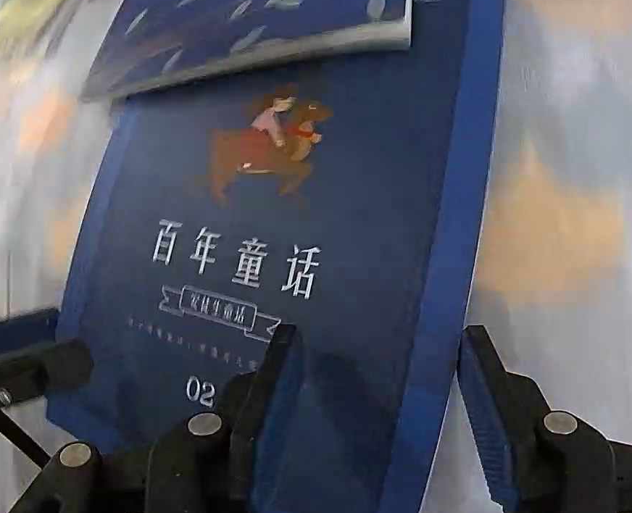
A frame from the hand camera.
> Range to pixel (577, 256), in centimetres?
11.9cm
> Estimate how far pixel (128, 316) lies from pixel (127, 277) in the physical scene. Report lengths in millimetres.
15mm
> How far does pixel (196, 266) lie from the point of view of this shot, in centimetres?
15.2cm
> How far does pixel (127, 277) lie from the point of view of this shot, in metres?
0.165m
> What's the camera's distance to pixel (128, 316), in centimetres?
16.1cm
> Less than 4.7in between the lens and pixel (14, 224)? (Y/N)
N
